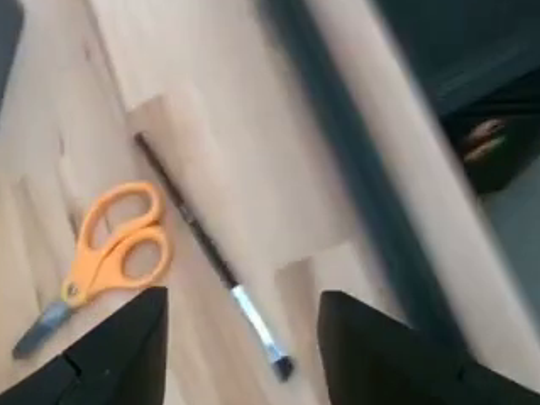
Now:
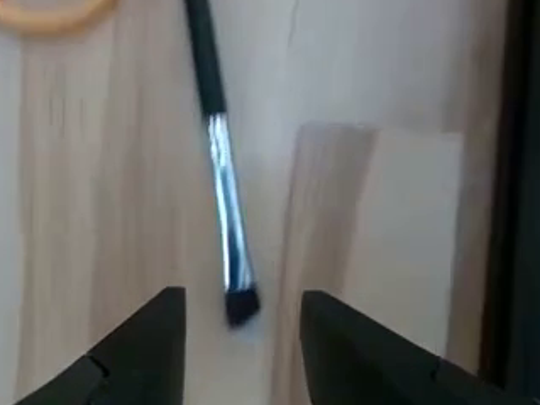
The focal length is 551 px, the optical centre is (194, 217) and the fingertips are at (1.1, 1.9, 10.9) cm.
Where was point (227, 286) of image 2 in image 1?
[271, 360]
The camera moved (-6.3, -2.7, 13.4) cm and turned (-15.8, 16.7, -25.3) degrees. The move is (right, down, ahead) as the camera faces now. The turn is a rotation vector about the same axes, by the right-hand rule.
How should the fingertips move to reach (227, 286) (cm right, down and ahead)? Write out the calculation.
In image 1: (271, 360)
Lens distortion: small
Without the rotation = (271, 360) rotated by (15.8, -16.7, 25.3) degrees = (79, 193)
Disparity in x = 79 − 227 = -148 px
Pixels from centre = 79 − 194 = -115 px
Depth = (focal length × move right − pixels from centre × move ahead) / disparity = (551 × (-6.3) − (-115) × 13.4) / (-148) = (-3471.3 − (-1541)) / (-148) = -1930.3 / (-148) = 13.0 cm
Right of the camera = (x − centre x) × depth / focal length = (227 − 194) × 13.0 / 551 = 0.8 cm
Down from the camera = (y − centre y) × depth / focal length = (286 − 217) × 13.0 / 551 = 1.6 cm
From the fingertips = (right, down, depth) − fingertips = (0.8, 1.6, 13.0) − (1.1, 1.9, 10.9) = (-0.3, -0.3, 2.1) cm
Would closing now pinch that exact spot? no
